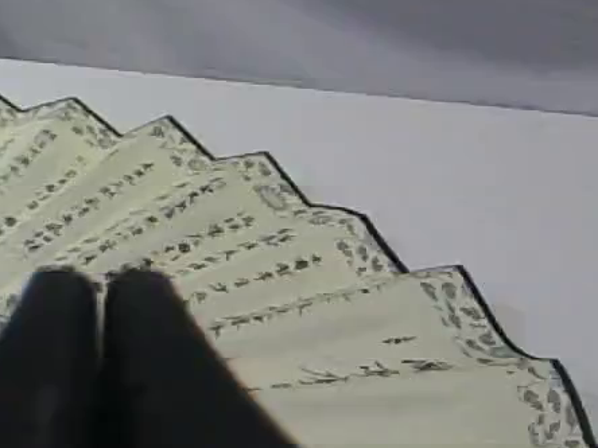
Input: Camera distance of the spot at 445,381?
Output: Roughly 18.8 inches.
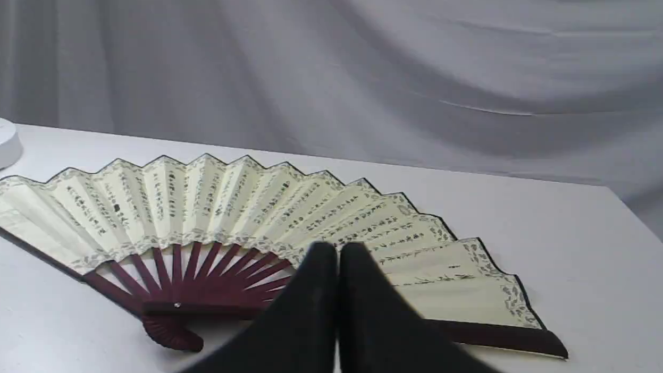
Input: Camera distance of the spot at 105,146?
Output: Roughly 26.5 inches.
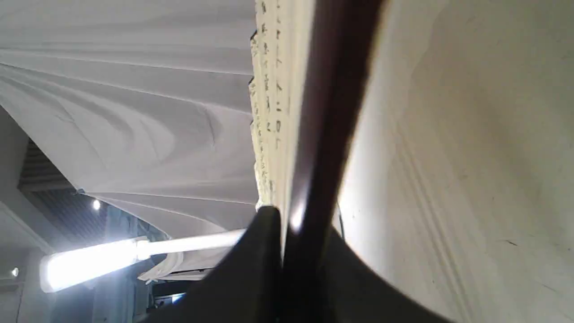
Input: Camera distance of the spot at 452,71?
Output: Roughly 10.9 inches.
